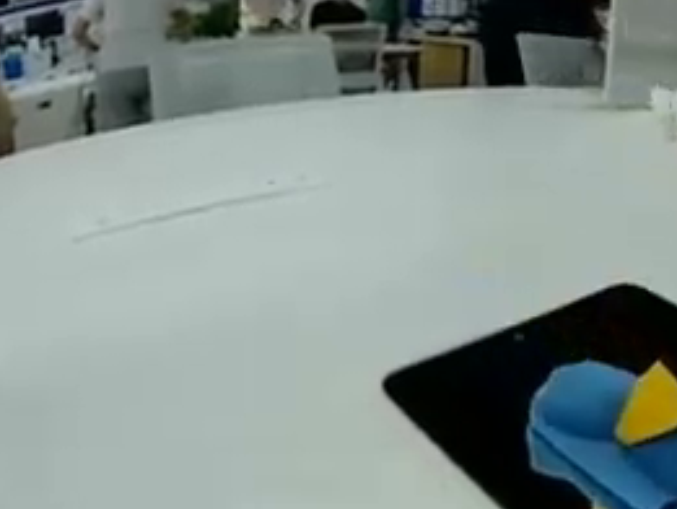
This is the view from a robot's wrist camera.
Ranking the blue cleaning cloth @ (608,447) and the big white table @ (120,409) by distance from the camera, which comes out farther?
The big white table.
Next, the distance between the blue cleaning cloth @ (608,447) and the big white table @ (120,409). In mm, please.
About 267 millimeters.
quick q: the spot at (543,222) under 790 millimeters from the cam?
Yep.
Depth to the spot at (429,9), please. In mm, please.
About 6008 millimeters.
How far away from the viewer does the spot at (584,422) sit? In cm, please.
About 22.8 centimeters.
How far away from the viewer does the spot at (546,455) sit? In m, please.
About 0.237 meters.
